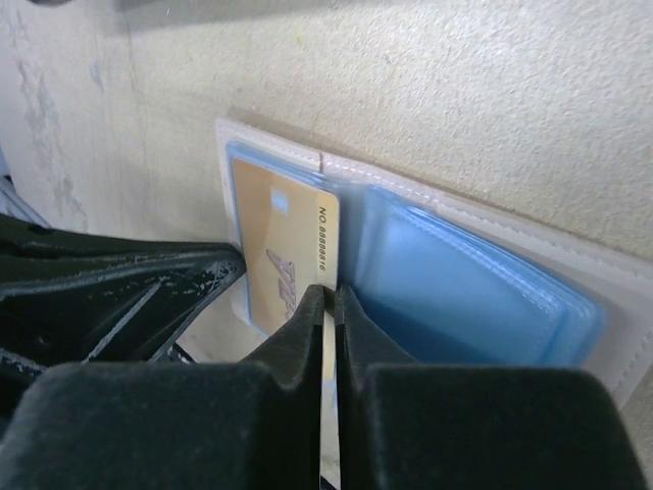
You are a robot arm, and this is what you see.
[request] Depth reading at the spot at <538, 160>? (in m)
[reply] 0.093 metres.
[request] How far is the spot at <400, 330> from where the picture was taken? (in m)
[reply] 0.135 metres.
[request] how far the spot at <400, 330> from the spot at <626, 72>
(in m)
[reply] 0.091 metres.
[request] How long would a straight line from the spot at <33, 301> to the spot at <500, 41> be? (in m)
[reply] 0.169 metres.
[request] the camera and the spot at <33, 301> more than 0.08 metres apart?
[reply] Yes.
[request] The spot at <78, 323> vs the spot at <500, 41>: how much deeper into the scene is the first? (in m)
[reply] 0.065 metres.
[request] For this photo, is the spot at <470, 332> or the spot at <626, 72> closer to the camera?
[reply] The spot at <626, 72>.
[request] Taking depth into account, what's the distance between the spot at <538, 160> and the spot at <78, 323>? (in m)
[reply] 0.168 metres.
